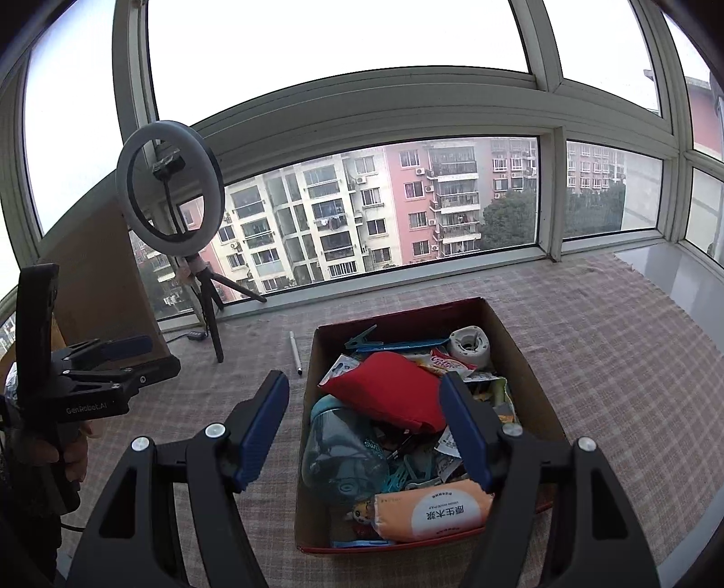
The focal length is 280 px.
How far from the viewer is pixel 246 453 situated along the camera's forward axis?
70 millimetres

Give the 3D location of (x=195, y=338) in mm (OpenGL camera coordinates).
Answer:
(-408, -105, -588)

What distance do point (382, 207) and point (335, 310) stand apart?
24.0 cm

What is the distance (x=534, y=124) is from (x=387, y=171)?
34.2 centimetres

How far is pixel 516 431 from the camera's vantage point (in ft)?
0.235

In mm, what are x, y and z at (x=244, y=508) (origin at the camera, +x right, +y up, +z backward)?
(-148, -268, -250)

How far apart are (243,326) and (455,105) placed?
2.095ft

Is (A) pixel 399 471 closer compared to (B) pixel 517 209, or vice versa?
(A) pixel 399 471

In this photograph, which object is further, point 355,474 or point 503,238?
point 503,238

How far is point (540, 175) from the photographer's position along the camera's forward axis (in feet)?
1.717

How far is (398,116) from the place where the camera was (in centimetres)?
41.2

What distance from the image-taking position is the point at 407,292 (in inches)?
23.35

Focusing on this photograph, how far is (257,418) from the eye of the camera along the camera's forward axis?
84mm

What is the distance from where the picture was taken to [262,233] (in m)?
0.587

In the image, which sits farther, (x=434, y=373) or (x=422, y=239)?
(x=422, y=239)

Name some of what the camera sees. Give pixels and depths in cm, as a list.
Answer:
- box (534,398): 24.3 cm
- white round tape dispenser (471,346): 35.4 cm
- pen (295,353): 48.3 cm

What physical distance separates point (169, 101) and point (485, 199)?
0.762m

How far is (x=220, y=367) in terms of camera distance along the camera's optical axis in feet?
1.617
